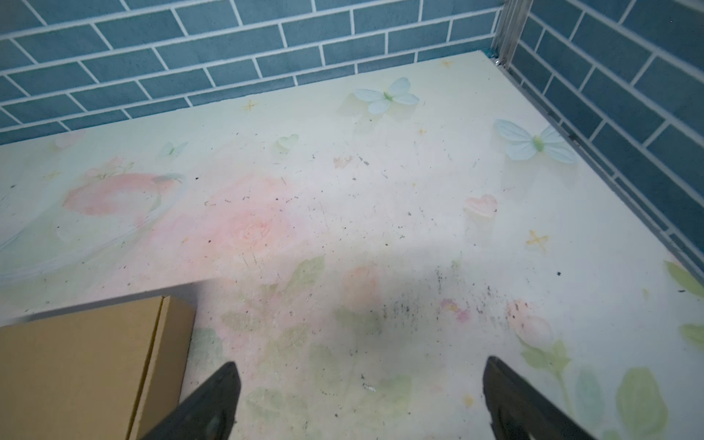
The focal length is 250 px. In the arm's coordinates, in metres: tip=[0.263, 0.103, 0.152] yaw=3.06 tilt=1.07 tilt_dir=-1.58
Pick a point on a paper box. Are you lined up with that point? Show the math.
Paper box: pixel (76, 373)
Where the gripper would land, going straight down: (375, 393)
Gap right in the picture ~ -0.250 m
Gap up in the picture ~ 0.014 m
Picture right, in the arm's axes = (cos(yaw), sin(yaw)) = (cos(3.06), sin(3.06)) = (-0.997, 0.082)
Picture up, in the arm's axes = (-sin(yaw), cos(yaw)) = (-0.082, -0.997)
Move = gap right * picture right + gap up * picture up = -0.250 * (-0.997, 0.082) + 0.014 * (-0.082, -0.997) = (0.248, -0.034) m
New position = tip + move = (0.263, 0.103) + (0.248, -0.034) = (0.511, 0.069) m
Length of the move = sqrt(0.248**2 + (-0.034)**2) = 0.250 m
Lined up (within 0.02 m)? 0.250 >= 0.02, so no
